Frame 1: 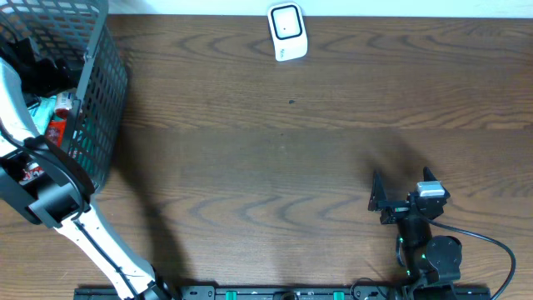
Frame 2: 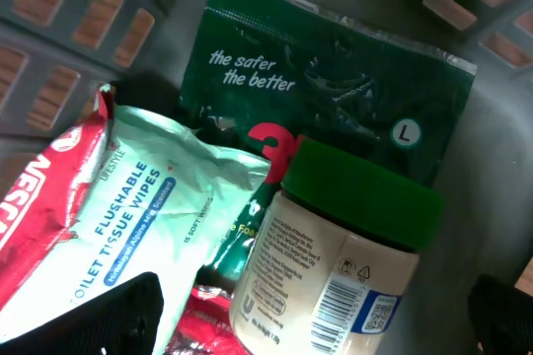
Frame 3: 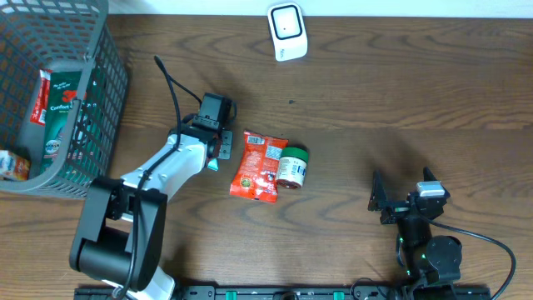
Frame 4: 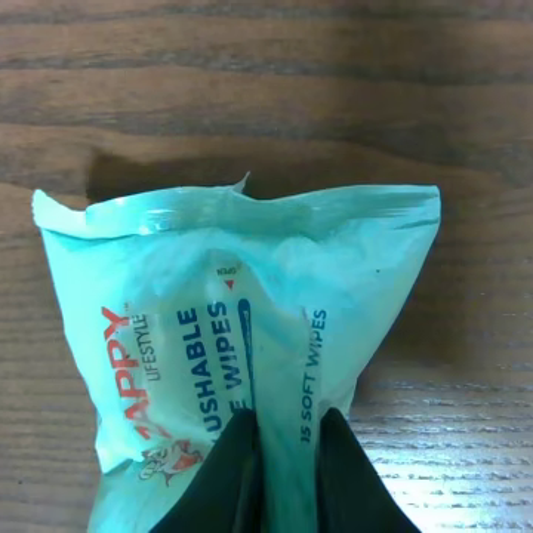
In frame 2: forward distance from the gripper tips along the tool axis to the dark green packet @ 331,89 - 97 mm
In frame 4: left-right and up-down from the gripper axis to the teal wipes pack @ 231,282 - left 10 mm / up 21 mm
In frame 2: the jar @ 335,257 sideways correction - right 8 mm
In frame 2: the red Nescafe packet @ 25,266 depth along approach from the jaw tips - 19 mm
